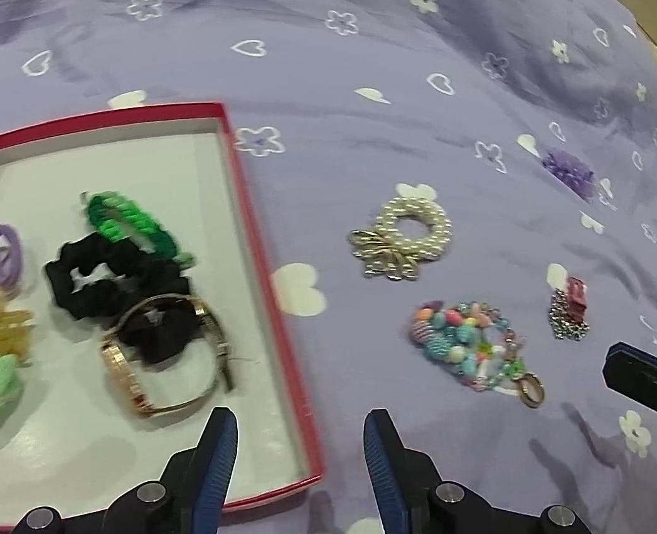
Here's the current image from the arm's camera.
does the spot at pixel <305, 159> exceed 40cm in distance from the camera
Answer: no
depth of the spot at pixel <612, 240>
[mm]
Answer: 364
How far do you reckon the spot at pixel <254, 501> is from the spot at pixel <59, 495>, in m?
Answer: 0.096
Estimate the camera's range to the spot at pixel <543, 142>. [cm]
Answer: 48.3
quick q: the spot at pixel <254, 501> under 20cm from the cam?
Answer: yes
